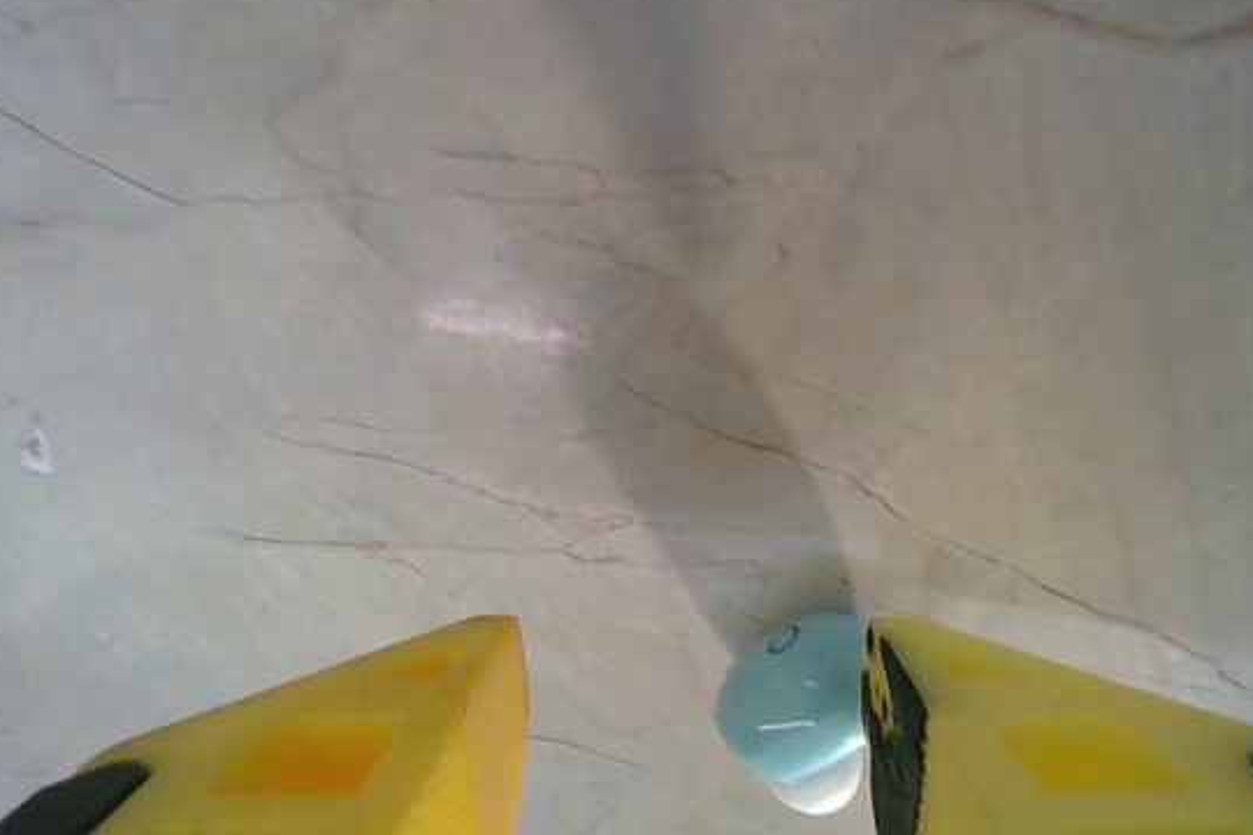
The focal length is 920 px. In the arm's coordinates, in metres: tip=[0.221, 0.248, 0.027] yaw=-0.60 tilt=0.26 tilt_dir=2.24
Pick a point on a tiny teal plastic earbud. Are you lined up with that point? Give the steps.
Tiny teal plastic earbud: at (799, 713)
Where the gripper would land: (727, 563)
Gap right in the picture ≈ 0.010 m
Gap up in the picture ≈ -0.010 m
Picture right, in the arm's axes = (cos(yaw), sin(yaw)) = (cos(-0.60), sin(-0.60)) = (0.825, -0.565)
Picture up, in the arm's axes = (-sin(yaw), cos(yaw)) = (0.565, 0.825)
Move = gap right × picture right + gap up × picture up = 0.010 × (0.825, -0.565) + (-0.010) × (0.565, 0.825) = (0.003, -0.014) m
Target = tip + move = (0.221, 0.248) + (0.003, -0.014) = (0.224, 0.234) m
Length of the move = √(0.003² + (-0.014)²) = 0.014 m
Lined up (within 0.02 m)? 0.014 < 0.02, so yes
